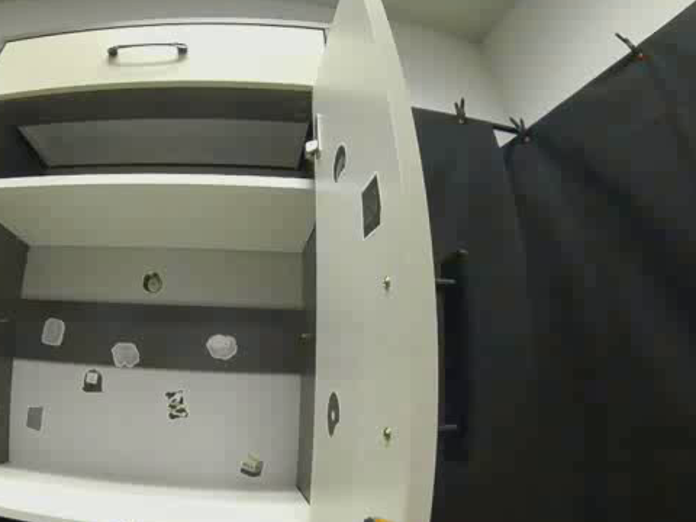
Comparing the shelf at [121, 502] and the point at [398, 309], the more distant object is the shelf at [121, 502].
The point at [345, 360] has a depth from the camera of 350 millimeters.
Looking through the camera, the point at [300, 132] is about 697 millimeters away.
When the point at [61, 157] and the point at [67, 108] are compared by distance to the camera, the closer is the point at [67, 108].
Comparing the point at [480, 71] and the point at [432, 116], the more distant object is the point at [480, 71].
